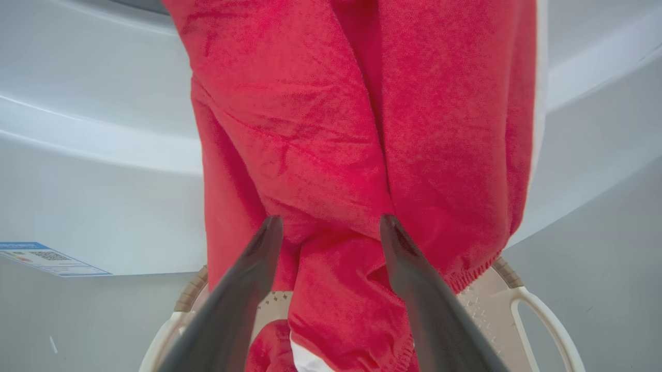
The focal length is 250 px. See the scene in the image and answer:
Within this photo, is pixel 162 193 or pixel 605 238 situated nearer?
pixel 162 193

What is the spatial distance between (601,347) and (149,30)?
0.606m

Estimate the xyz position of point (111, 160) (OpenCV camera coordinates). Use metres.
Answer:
(-0.140, -0.025, 0.152)

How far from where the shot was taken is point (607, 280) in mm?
399

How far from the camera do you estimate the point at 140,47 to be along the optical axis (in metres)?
0.116

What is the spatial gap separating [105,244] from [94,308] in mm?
139

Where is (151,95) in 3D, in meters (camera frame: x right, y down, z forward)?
(-0.103, -0.059, 0.137)

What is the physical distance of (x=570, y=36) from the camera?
11.6 cm

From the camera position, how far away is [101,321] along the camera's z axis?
31.0cm

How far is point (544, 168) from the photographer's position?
0.220m

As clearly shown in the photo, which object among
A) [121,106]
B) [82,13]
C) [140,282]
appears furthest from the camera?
[140,282]

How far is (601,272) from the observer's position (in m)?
0.405

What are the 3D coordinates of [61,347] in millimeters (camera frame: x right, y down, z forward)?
(-342, 186, 290)

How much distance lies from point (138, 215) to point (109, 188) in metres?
0.044

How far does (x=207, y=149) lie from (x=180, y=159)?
0.183 ft

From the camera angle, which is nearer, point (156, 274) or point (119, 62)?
point (119, 62)

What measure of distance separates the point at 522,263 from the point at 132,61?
523 millimetres

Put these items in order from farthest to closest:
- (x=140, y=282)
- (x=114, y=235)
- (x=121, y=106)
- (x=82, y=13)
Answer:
1. (x=140, y=282)
2. (x=114, y=235)
3. (x=121, y=106)
4. (x=82, y=13)

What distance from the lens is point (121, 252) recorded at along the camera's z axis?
27.4cm

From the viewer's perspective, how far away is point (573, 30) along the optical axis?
11.4 centimetres

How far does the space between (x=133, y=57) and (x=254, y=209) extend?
9.7 centimetres

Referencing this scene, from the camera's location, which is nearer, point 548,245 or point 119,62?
point 119,62

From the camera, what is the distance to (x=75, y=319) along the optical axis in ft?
1.009
